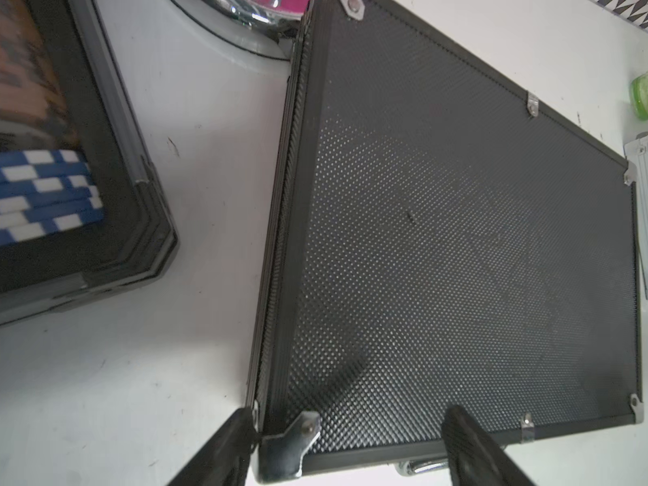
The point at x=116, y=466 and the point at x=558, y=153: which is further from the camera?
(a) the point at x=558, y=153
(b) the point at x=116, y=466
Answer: a
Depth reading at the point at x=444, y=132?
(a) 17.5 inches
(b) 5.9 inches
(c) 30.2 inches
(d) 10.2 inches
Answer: b
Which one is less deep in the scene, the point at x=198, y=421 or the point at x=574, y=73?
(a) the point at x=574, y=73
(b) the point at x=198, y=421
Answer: b
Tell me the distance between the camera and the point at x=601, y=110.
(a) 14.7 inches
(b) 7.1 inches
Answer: a
